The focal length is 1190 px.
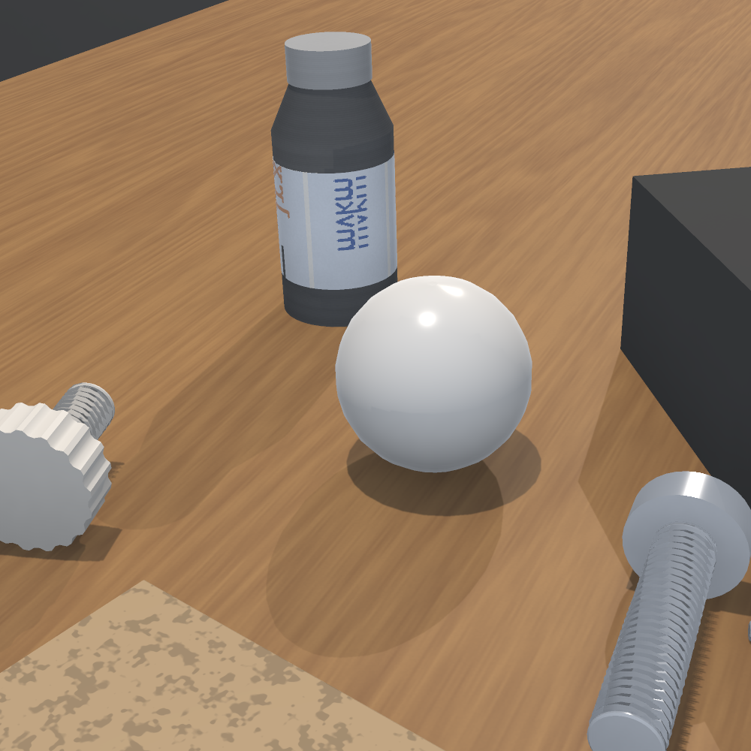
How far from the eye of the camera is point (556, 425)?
372 mm

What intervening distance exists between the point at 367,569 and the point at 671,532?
0.078 metres

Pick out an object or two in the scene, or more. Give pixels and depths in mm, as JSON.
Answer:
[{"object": "bottle", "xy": [333, 180], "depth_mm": 414}, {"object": "bolt", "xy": [668, 602], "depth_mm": 262}]

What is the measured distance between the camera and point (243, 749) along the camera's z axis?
228mm

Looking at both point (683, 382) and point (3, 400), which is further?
point (3, 400)

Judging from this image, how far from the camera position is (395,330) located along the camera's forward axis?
0.322 meters

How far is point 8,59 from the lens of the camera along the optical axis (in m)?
2.742

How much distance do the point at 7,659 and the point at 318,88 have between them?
216mm

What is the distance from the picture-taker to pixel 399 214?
1.779 ft

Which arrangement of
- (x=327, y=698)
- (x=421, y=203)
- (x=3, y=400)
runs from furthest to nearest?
1. (x=421, y=203)
2. (x=3, y=400)
3. (x=327, y=698)

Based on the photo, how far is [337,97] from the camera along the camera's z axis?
40.7cm

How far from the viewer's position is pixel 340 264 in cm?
42.9

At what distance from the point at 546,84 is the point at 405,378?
46.4cm

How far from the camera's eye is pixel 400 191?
1.867 feet

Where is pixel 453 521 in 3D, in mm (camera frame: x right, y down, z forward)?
(21, 40, 329)

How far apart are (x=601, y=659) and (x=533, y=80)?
0.530 m

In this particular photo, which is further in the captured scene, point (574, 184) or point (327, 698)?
point (574, 184)

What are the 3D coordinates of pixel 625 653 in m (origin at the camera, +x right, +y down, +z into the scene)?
(0.052, 0.058, 0.250)
